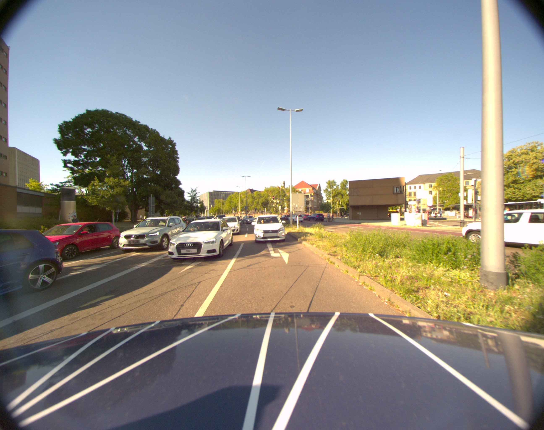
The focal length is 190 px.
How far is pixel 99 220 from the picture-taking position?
36.1m

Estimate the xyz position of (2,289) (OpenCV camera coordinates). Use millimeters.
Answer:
(-5178, 1377, 3660)

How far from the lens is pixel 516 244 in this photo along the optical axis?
7300 mm

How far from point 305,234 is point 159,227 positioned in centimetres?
944

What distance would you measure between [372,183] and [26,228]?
4243cm

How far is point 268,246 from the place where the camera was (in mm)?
9767

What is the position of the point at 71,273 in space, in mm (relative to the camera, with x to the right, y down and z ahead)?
(-6498, 1814, 6148)

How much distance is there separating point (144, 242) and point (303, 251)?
22.7 ft

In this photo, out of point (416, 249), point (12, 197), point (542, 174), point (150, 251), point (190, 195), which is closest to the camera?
point (416, 249)

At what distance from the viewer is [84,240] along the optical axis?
27.3ft

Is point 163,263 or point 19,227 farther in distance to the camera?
point 19,227

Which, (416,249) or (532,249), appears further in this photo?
(532,249)

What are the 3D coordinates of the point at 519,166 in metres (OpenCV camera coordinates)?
(70.97, -14.65, 55.04)

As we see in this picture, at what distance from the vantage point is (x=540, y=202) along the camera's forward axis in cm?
2313

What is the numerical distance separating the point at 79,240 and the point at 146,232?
2.58m

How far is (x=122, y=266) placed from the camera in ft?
22.3

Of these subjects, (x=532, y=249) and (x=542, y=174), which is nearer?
(x=532, y=249)

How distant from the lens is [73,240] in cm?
795

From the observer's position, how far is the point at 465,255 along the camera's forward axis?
432cm

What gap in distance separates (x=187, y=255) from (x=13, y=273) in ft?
11.0

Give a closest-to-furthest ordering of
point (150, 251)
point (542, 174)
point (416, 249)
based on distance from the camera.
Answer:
point (416, 249), point (150, 251), point (542, 174)

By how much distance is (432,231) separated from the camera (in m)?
14.8

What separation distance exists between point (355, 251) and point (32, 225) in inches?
879
